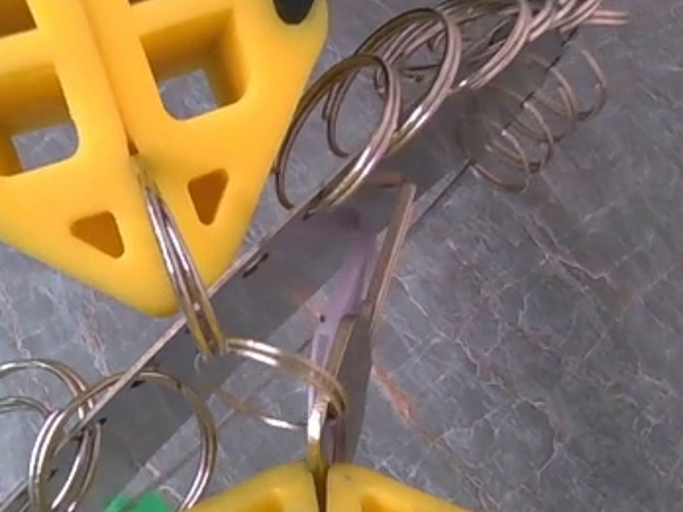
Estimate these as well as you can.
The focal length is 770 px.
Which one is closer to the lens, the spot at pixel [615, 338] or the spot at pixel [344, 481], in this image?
The spot at pixel [344, 481].
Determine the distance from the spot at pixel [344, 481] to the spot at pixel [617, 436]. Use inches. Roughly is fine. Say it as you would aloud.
Nine inches.
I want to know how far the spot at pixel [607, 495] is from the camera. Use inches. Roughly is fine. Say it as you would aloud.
Eleven inches.
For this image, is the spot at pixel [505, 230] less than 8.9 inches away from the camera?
No.
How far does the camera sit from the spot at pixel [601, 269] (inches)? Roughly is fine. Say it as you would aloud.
Twelve inches.
